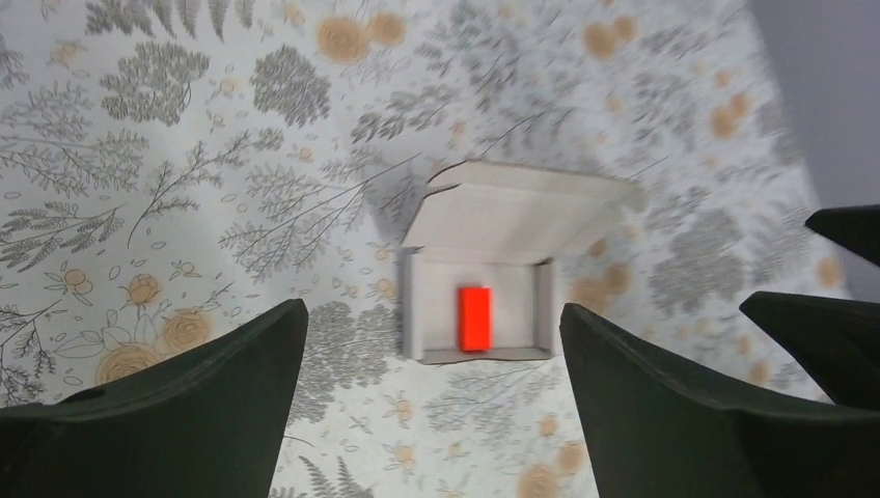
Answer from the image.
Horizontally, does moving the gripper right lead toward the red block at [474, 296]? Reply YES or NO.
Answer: YES
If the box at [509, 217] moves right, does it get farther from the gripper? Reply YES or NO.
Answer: YES
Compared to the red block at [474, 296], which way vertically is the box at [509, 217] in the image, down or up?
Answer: up
